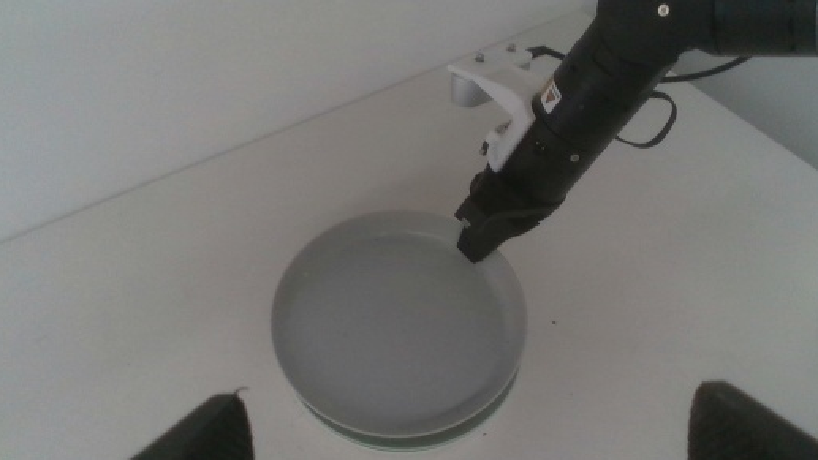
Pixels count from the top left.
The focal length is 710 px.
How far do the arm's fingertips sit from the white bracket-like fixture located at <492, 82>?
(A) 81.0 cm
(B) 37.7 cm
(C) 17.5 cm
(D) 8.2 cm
B
